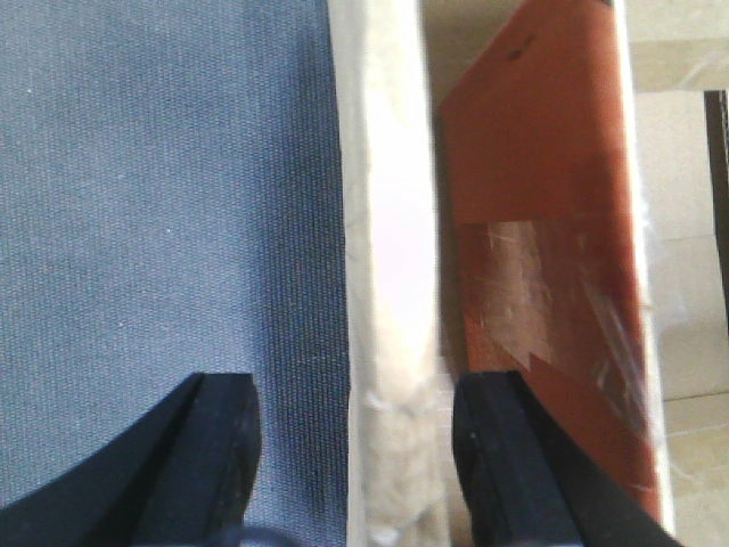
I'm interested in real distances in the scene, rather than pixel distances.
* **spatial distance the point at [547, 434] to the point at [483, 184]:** 12.1 cm
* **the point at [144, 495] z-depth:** 7.7 cm
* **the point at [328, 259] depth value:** 26.2 cm
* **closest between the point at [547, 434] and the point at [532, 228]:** the point at [547, 434]
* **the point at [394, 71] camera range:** 8.4 cm
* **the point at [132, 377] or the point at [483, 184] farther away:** the point at [132, 377]
